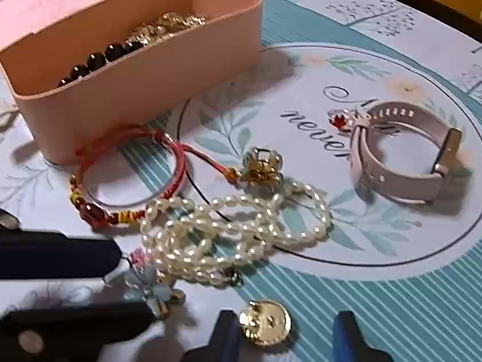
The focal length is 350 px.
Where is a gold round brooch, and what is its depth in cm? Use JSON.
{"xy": [266, 322], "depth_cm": 12.8}
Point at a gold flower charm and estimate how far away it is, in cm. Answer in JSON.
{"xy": [262, 167], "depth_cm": 15.6}
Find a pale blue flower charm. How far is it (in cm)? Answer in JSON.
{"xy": [156, 288], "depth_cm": 13.5}
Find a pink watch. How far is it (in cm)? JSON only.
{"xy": [405, 156], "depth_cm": 18.7}
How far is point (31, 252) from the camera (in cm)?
9.7
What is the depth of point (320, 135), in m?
0.191
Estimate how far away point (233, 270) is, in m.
0.141
